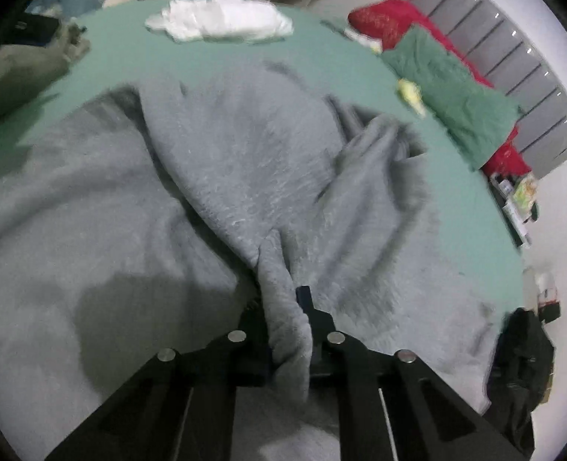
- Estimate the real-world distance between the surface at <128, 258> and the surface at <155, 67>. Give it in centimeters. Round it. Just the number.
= 25
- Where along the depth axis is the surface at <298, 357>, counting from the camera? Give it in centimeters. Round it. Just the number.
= 6
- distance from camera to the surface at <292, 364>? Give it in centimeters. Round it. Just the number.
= 6
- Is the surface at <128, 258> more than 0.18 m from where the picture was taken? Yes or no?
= No.
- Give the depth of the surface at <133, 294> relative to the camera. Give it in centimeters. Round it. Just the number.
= 10
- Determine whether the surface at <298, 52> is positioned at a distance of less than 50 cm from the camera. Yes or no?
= Yes.
